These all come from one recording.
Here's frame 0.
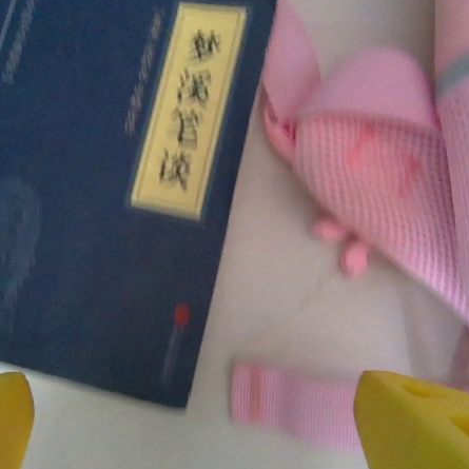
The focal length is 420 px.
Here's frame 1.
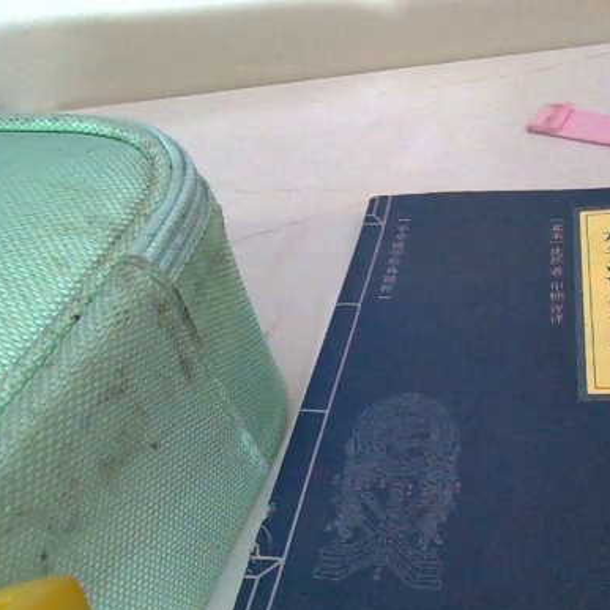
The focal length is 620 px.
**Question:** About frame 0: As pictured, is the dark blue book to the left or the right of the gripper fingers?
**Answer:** left

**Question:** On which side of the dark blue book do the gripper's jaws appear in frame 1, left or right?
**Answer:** left

